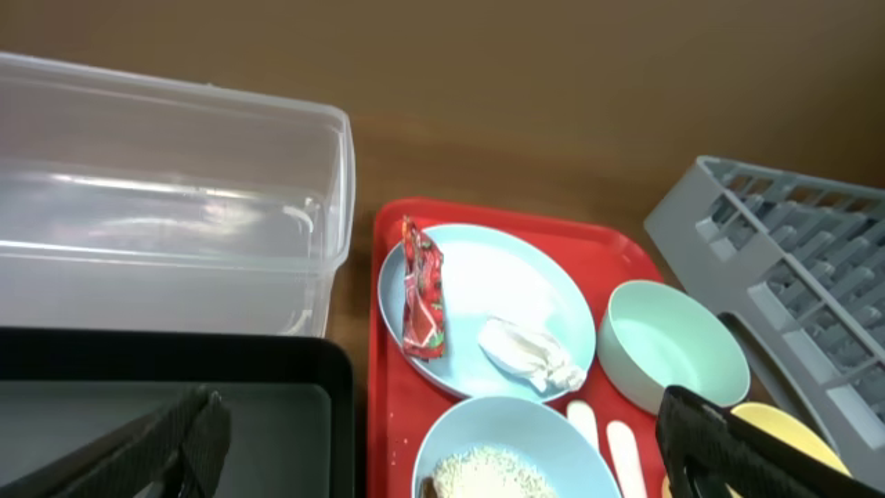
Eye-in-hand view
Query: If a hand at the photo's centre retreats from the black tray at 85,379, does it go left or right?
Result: right
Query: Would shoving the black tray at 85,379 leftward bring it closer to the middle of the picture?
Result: no
